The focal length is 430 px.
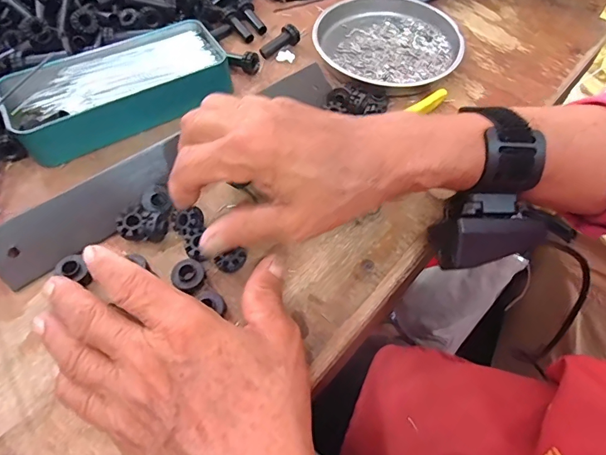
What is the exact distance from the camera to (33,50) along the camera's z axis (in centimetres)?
33.6

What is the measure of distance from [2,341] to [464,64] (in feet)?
1.292

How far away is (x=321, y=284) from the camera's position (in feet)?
0.873

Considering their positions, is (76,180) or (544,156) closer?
(544,156)

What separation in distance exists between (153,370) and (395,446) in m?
0.241

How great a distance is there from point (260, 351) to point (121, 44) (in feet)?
0.891

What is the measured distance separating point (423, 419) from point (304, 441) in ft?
0.684

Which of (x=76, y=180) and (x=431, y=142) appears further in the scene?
(x=76, y=180)

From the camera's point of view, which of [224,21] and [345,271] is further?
[224,21]

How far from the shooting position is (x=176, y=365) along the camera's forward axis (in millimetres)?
198

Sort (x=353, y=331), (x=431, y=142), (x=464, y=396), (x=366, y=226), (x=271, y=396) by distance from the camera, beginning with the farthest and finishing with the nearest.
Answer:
(x=464, y=396) > (x=366, y=226) > (x=353, y=331) > (x=431, y=142) > (x=271, y=396)

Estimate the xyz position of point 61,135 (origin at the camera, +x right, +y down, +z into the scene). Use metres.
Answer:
(-0.164, -0.064, 0.304)

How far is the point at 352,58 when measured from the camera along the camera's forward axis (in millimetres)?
374

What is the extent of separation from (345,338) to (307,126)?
0.121 metres

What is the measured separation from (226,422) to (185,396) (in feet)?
0.070

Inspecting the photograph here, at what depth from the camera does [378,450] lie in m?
0.361

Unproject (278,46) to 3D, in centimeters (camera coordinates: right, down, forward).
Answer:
(-2.1, -16.2, 37.4)

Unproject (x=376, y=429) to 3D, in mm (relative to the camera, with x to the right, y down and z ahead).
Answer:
(62, 166, 363)

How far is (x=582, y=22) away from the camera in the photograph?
40.4 centimetres

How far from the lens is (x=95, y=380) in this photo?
217mm

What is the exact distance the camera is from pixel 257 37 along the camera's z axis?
0.389m

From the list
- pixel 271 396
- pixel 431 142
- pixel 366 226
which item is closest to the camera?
pixel 271 396

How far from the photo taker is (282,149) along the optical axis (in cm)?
20.8
